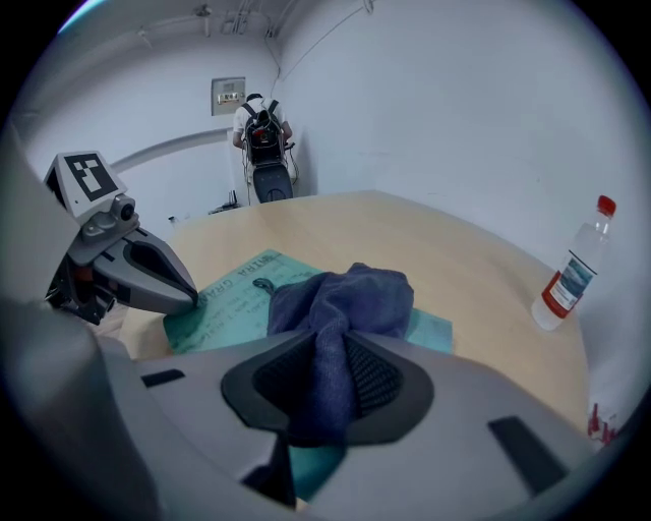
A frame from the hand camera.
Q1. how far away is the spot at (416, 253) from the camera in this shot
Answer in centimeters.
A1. Depth: 29.4 cm.

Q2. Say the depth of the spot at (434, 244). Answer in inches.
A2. Around 13.0 in.

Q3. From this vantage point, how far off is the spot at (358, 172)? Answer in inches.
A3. Approximately 39.5 in.

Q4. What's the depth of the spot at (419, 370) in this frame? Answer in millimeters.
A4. About 50 mm.

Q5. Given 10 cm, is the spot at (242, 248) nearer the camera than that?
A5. nope

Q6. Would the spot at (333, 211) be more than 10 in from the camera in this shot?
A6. yep

